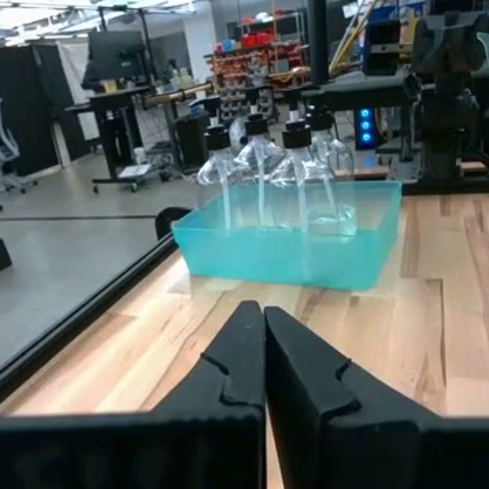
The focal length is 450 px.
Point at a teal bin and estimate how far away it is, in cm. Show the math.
Position in the image: (330, 255)
Opposite edges: (286, 189), (286, 282)
Size in the image = 282 - 189 = 93 px
Real size ≈ 10.2 cm
Distance = focal length * real size / size in the image = 450 * 10.2 / 93 = 49.4 cm
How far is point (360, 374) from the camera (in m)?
0.070
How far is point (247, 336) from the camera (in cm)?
8.5
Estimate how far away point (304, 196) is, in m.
0.474
